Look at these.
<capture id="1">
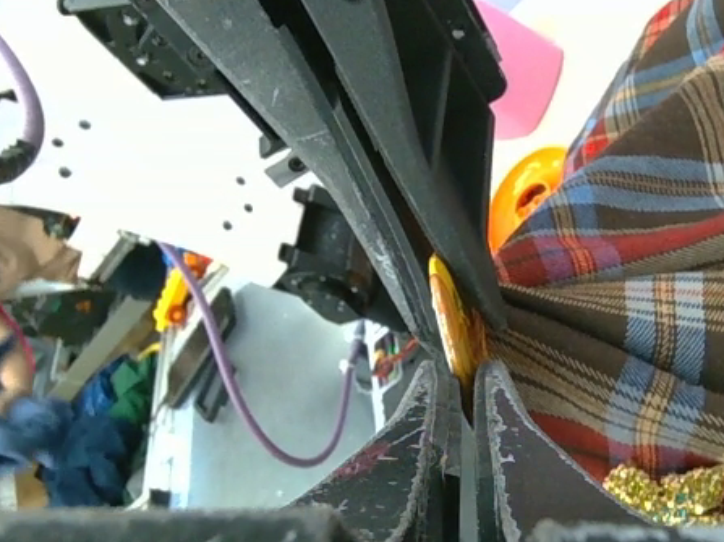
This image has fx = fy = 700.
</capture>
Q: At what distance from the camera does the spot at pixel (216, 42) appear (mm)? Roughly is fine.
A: approx. 158 mm
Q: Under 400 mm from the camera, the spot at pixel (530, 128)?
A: no
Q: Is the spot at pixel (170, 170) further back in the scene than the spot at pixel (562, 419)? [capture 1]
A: yes
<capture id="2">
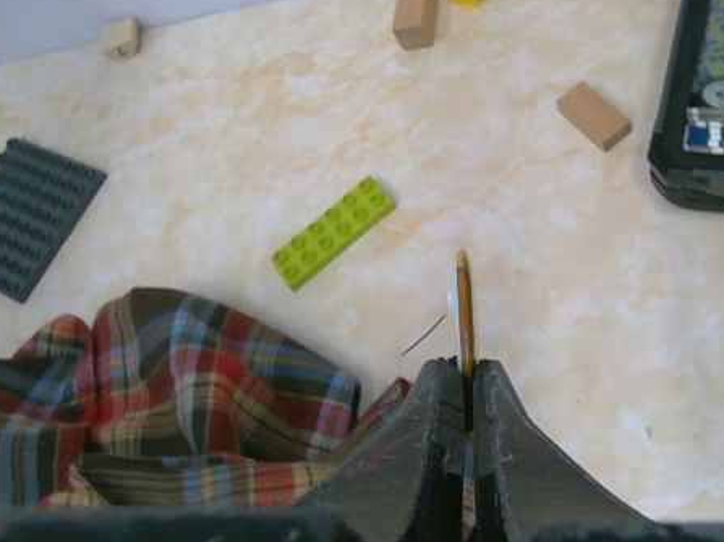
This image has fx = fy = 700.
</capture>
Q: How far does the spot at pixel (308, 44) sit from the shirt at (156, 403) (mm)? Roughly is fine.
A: approx. 329 mm
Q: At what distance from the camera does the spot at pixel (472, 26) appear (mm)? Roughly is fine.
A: approx. 547 mm
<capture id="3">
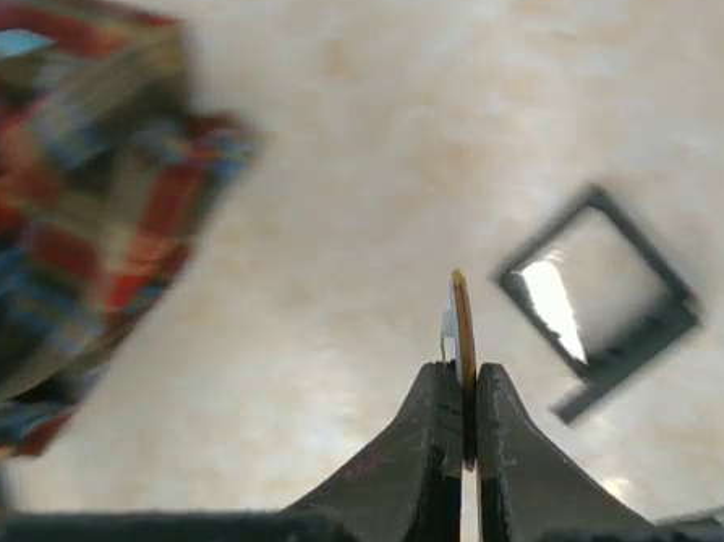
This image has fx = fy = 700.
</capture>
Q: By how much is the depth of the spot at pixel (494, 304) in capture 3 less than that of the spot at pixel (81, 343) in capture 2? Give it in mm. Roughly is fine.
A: 154 mm
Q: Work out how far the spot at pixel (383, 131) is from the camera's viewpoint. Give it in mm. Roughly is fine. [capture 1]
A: approx. 153 mm
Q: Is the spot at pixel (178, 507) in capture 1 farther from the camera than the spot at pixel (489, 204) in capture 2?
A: yes
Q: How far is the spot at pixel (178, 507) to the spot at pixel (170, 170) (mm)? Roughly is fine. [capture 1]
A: approx. 509 mm
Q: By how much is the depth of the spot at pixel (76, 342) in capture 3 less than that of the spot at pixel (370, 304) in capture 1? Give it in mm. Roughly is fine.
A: 176 mm
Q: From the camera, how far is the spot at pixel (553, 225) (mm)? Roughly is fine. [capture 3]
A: approx. 335 mm
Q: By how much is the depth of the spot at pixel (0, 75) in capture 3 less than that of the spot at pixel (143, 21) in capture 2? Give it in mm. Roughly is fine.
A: 310 mm
